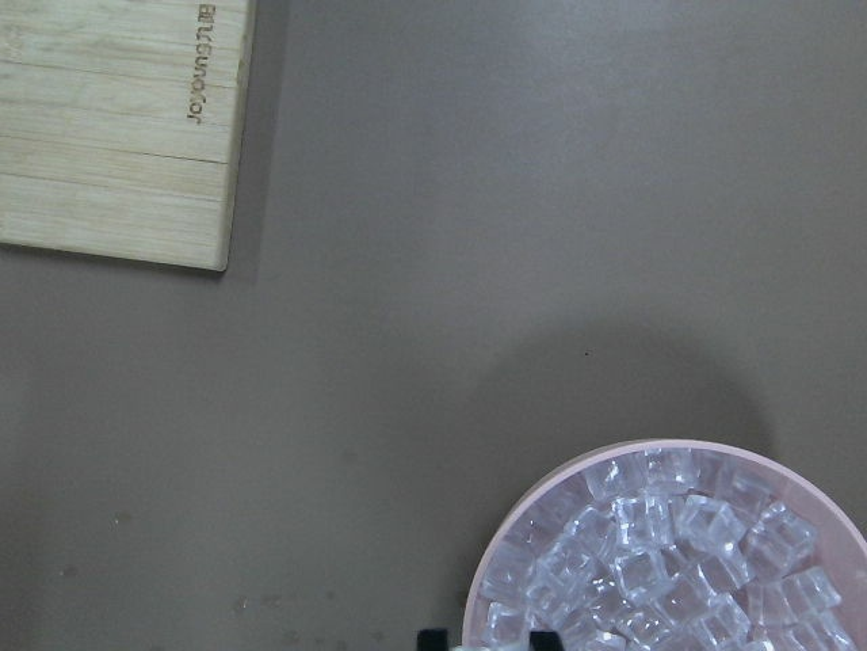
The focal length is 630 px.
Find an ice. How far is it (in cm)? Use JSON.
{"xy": [642, 516], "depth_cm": 31.6}
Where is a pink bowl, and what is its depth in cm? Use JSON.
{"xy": [841, 548], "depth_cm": 29.6}
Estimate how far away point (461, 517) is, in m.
0.389
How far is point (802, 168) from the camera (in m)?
0.369
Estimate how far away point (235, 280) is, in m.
0.393
